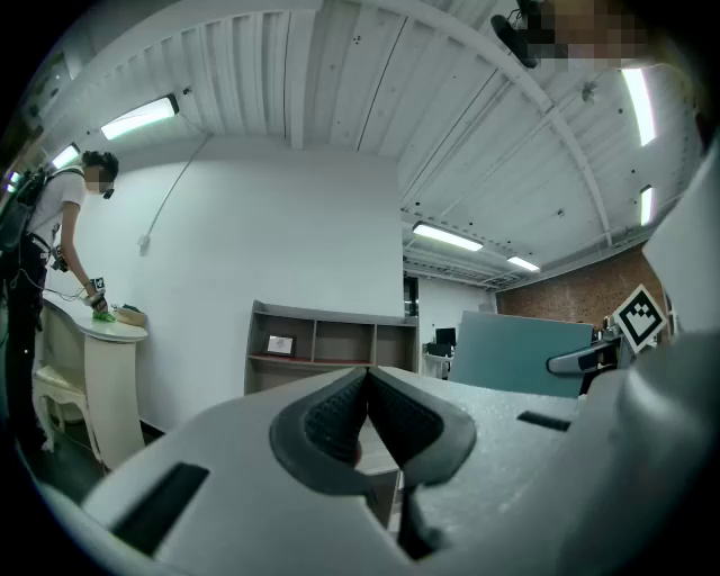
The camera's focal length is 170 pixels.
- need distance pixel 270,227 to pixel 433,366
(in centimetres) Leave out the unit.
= 426.1
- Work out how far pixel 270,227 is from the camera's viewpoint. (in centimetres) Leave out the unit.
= 96.9
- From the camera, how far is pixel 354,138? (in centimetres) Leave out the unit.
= 127.3
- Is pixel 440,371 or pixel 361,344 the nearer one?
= pixel 361,344
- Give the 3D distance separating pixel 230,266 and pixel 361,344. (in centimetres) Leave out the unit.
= 89.9
